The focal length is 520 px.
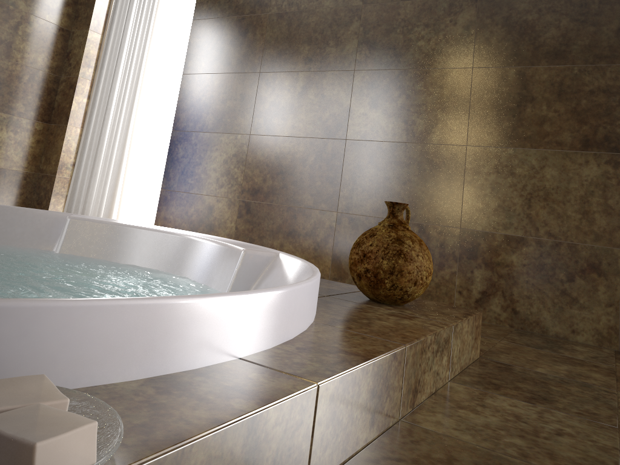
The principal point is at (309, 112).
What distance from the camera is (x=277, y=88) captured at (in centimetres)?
287

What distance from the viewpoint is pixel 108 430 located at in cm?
41

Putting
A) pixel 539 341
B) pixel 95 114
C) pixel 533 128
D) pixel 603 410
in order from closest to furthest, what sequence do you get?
pixel 603 410
pixel 539 341
pixel 533 128
pixel 95 114

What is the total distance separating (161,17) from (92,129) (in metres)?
1.14

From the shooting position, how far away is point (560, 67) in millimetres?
2184

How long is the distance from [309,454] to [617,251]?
1.73 metres

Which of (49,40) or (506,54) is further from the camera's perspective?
(49,40)

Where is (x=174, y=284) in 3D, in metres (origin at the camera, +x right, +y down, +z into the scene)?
(-0.39, 0.50, 1.53)

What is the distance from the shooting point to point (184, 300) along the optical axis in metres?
0.64

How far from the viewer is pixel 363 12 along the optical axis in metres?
2.71

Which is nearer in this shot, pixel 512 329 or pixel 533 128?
pixel 512 329

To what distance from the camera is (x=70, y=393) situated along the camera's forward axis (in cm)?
47

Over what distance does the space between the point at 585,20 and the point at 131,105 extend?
8.46 feet

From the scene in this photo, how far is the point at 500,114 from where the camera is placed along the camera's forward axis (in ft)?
7.41

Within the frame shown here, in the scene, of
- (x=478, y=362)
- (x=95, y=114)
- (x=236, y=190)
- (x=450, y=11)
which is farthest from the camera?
(x=95, y=114)

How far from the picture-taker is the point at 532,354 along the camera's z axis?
5.27 ft

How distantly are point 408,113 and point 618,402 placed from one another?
1441 millimetres

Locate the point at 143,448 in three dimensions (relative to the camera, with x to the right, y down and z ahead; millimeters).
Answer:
(-136, 275, 427)

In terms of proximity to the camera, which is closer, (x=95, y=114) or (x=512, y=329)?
(x=512, y=329)

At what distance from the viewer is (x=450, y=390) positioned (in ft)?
3.69

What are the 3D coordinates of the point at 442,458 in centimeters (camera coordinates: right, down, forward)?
(20, 52, 78)

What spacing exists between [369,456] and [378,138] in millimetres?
1810

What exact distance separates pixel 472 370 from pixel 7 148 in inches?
130
